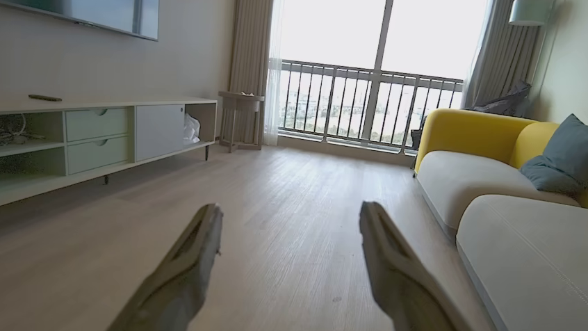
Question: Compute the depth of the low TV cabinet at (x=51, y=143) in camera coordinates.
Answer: The camera is 138.4 centimetres from the low TV cabinet at (x=51, y=143).

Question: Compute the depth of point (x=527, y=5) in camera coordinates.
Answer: The camera is 271.6 centimetres from point (x=527, y=5).

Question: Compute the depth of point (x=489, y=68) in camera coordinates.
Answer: The camera is 307.2 centimetres from point (x=489, y=68).

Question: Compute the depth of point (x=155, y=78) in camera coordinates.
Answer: The camera is 240.4 centimetres from point (x=155, y=78).

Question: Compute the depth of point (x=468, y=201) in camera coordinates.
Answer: The camera is 157.4 centimetres from point (x=468, y=201).

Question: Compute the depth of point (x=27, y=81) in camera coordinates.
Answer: The camera is 152.2 centimetres from point (x=27, y=81).

